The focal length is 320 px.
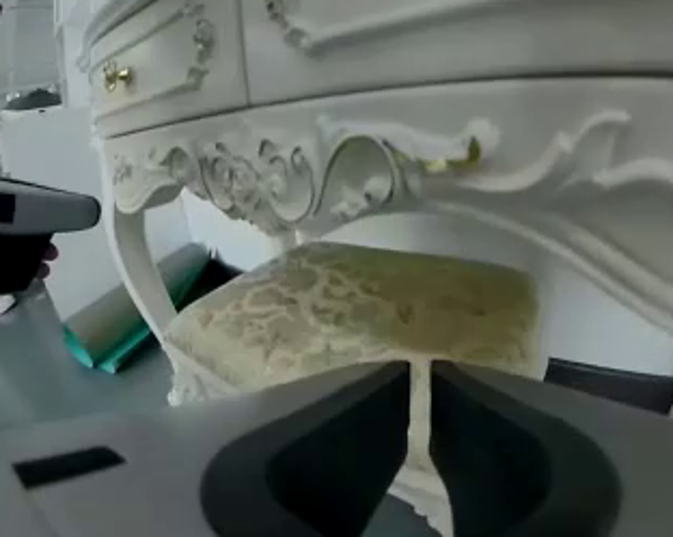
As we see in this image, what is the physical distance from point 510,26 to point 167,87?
0.947ft

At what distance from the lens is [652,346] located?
0.421m

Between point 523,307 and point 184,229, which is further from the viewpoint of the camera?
point 184,229

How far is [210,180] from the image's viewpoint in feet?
0.847

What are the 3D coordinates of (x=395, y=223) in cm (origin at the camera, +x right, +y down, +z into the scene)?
(12.5, -9.6, 68.3)

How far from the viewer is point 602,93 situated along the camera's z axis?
0.066 metres

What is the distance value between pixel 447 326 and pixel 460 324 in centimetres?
1.1

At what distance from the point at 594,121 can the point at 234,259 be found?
4.109 ft

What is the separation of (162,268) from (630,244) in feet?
4.717

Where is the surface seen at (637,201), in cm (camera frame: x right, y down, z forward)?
(9.0, -1.7, 7.0)

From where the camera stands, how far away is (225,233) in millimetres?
1203

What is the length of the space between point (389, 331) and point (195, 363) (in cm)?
20.2

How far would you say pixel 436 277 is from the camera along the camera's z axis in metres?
0.330

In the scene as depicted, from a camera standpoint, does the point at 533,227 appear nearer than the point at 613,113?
No

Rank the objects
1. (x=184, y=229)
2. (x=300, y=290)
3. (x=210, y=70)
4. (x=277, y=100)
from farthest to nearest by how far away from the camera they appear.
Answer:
(x=184, y=229), (x=300, y=290), (x=210, y=70), (x=277, y=100)

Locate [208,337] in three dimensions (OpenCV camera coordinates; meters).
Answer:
(-0.124, 0.068, 0.323)

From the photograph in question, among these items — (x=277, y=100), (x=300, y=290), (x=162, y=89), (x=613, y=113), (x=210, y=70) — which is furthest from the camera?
(x=300, y=290)

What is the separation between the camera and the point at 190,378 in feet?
1.161

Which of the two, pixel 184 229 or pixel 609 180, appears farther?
pixel 184 229

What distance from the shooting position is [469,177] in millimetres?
112

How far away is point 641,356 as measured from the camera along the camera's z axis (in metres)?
0.444

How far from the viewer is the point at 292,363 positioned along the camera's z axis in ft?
0.863

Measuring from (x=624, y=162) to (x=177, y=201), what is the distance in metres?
1.510
